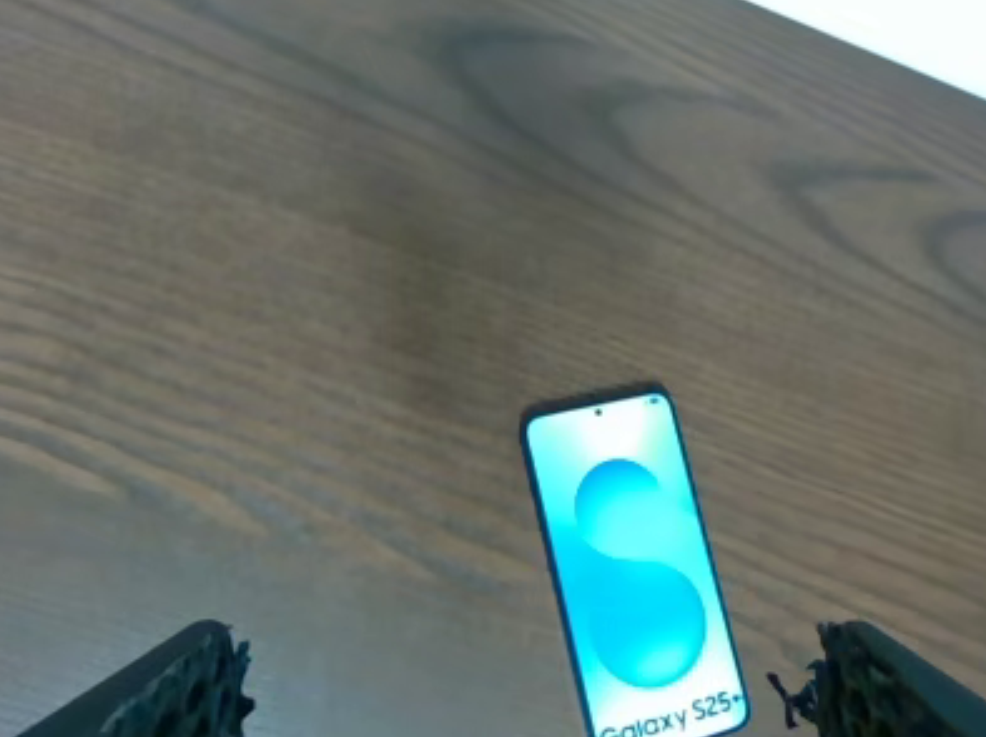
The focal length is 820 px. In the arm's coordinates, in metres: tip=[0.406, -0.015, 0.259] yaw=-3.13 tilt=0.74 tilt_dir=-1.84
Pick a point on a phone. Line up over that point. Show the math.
Phone: at (653, 653)
Where the gripper would land: (360, 611)
Gap right in the picture ≈ 0.127 m
Gap up in the picture ≈ -0.016 m
Picture right, in the arm's axes = (cos(yaw), sin(yaw)) = (cos(-3.13), sin(-3.13)) = (-1.000, -0.012)
Picture up, in the arm's axes = (-sin(yaw), cos(yaw)) = (0.012, -1.000)
Move = gap right × picture right + gap up × picture up = 0.127 × (-1.000, -0.012) + (-0.016) × (0.012, -1.000) = (-0.127, 0.014) m
Goal = tip + move = (0.406, -0.015) + (-0.127, 0.014) = (0.279, -0.001) m
Length of the move = √((-0.127)² + 0.014²) = 0.128 m
Lined up already (within 0.02 m)? 0.128 ≥ 0.02, so no
